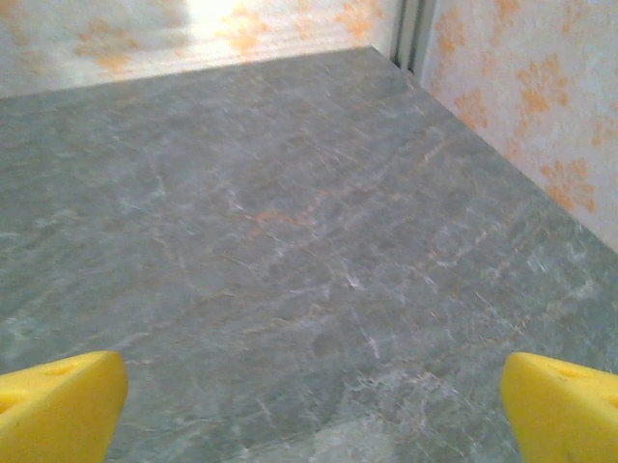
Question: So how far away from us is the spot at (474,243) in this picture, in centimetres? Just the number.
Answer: 24.5

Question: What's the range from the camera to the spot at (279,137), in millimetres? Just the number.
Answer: 332

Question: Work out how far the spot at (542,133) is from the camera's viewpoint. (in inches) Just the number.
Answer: 13.4

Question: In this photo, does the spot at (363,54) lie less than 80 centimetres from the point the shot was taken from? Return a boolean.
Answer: True

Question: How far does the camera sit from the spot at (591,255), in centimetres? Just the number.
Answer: 23.7

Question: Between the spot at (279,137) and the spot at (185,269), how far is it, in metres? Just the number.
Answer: 0.154

